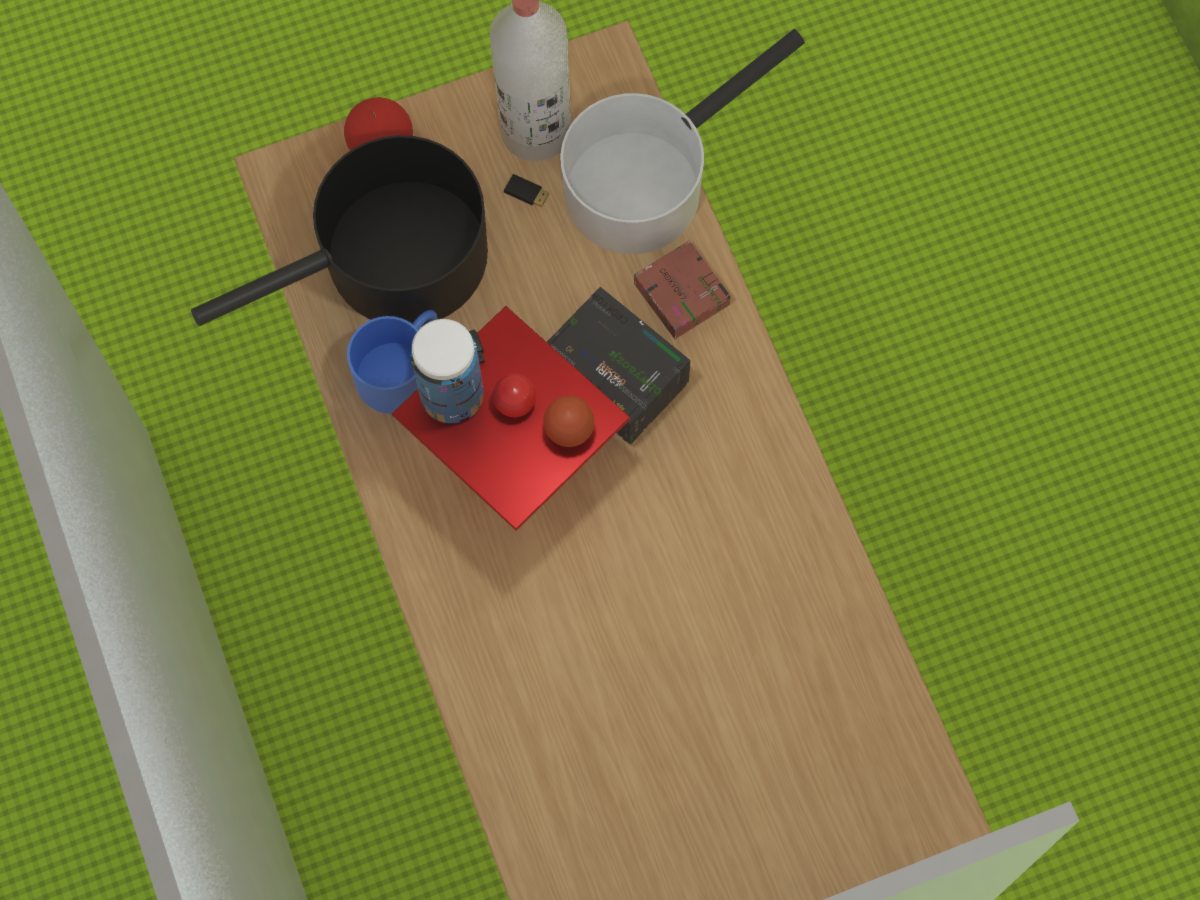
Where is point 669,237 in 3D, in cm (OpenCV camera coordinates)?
(8.4, -25.6, 270.1)

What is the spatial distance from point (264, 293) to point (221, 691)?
722mm

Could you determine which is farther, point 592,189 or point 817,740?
point 592,189

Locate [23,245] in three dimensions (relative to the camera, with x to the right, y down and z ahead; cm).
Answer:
(-67.7, -24.0, 263.7)

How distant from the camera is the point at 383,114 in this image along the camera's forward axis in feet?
8.850

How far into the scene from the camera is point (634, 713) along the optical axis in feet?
8.294

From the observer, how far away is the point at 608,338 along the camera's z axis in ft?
8.531

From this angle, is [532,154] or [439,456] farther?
[532,154]

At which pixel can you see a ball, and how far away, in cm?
[568,421], 245.1 cm

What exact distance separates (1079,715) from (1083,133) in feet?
3.119

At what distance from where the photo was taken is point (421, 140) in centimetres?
264.4

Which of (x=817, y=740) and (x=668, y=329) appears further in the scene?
(x=668, y=329)

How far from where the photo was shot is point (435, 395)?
2427 mm

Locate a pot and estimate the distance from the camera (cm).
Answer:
(388, 234), 272.4 cm

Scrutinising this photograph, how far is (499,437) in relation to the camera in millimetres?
2505

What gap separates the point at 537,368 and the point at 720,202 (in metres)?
1.103

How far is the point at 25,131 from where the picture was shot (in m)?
3.616

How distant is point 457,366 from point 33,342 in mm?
450

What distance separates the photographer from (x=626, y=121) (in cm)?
273.9
